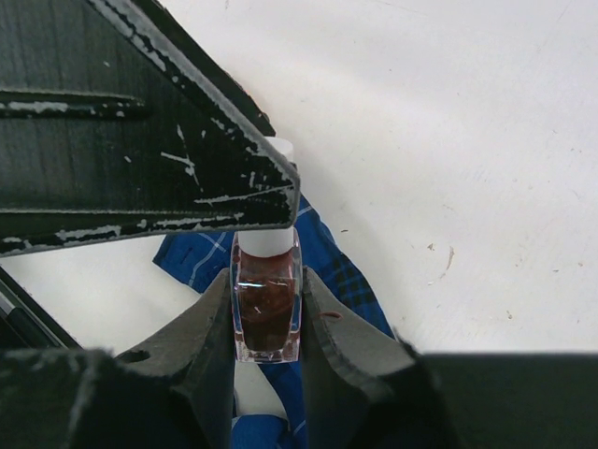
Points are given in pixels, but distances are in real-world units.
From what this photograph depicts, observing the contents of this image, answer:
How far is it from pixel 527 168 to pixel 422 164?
3.10 inches

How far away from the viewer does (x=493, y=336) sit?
290 mm

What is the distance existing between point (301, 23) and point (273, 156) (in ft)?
1.34

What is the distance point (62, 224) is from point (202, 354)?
0.115 ft

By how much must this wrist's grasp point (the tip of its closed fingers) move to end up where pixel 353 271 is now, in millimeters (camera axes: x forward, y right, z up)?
(135, 49, -14)

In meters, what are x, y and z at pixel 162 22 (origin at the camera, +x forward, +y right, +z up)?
(0.105, -0.037, 0.054)

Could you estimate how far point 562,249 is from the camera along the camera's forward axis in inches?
11.95

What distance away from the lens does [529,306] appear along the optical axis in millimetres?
293

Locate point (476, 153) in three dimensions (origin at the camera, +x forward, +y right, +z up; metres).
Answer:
(0.343, 0.146, 0.058)

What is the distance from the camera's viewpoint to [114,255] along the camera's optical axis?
0.37m

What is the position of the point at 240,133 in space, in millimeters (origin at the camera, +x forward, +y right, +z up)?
(76, -11, 17)

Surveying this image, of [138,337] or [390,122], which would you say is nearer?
[138,337]

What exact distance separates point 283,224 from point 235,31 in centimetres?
42.9

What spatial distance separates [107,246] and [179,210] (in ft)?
1.11

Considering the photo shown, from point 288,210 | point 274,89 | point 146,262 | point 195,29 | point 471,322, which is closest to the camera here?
point 288,210

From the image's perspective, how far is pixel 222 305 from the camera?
0.338 ft

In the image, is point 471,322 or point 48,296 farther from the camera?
point 48,296

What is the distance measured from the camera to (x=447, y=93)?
1.213 ft

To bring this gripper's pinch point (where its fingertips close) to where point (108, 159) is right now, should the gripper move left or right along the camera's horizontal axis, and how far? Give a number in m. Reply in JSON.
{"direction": "left", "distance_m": 0.024}

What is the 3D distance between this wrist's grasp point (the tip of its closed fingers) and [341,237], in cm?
19.4

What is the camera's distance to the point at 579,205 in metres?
0.31

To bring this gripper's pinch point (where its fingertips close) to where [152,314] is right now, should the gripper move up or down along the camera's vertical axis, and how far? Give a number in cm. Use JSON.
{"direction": "down", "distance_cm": 6.0}

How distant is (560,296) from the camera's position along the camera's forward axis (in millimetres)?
292

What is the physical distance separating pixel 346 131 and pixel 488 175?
12.5cm

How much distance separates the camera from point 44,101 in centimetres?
6.5

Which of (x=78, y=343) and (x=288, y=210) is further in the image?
(x=78, y=343)

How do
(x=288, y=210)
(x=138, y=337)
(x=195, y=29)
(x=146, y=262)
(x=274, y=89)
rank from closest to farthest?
(x=288, y=210)
(x=138, y=337)
(x=146, y=262)
(x=274, y=89)
(x=195, y=29)
